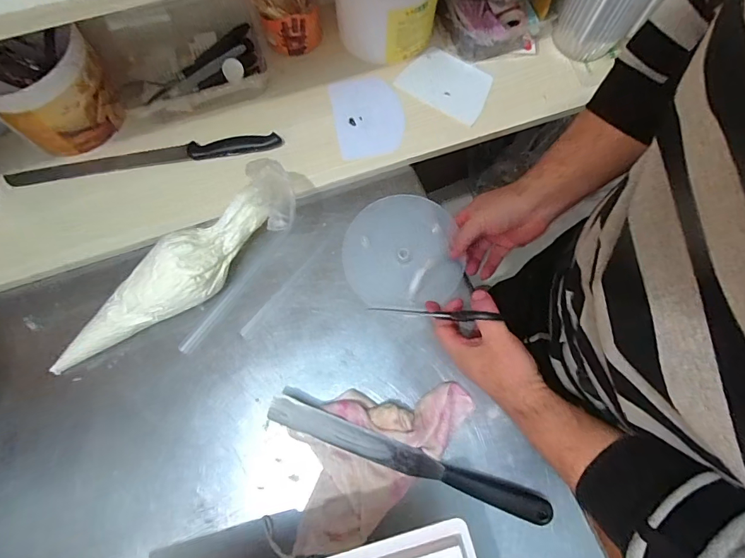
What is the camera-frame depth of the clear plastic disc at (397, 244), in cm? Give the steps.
Opposite edges: (342, 266), (463, 266)
True size across the line of sight ≈ 15.2 cm
Size in the image = 463 − 342 = 121 px
Focal length ≈ 410 px
Depth = focal length × true size ÷ size in the image = 410 × 15.2 ÷ 121 = 51.5 cm
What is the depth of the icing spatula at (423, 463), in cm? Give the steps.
Opposite edges: (270, 404), (552, 515)
True size across the line of sight ≈ 33.6 cm
Size in the image = √((552 − 270)² + (515 − 404)²) = 303 px
Depth = focal length × true size ÷ size in the image = 410 × 33.6 ÷ 303 = 45.5 cm
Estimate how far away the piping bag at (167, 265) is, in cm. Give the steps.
Opposite edges: (55, 375), (280, 165)
True size across the line of sight ≈ 36.1 cm
Size in the image = √((280 − 55)² + (375 − 165)²) = 308 px
Depth = focal length × true size ÷ size in the image = 410 × 36.1 ÷ 308 = 48.1 cm
